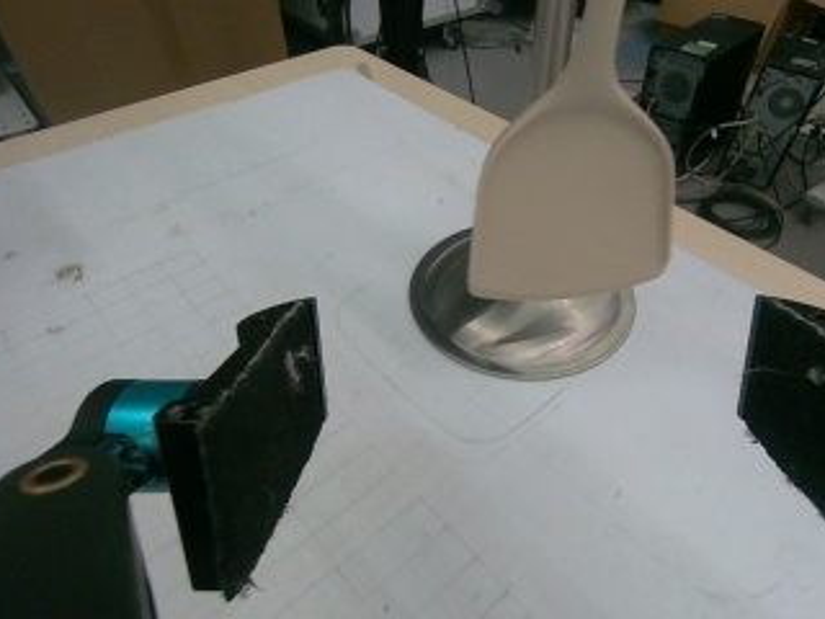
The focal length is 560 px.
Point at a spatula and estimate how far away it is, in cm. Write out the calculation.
Location: (571, 238)
Edge pixels: (494, 145), (672, 158)
Apparent span = √((672 - 494)² + (158 - 145)²) = 178 px
Physical span ≈ 6.5 cm
Depth = focal length × physical span / apparent span = 560 × 6.5 / 178 = 20.4 cm
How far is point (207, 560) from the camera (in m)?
0.068
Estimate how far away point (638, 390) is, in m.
0.316
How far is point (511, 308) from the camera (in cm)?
34.9
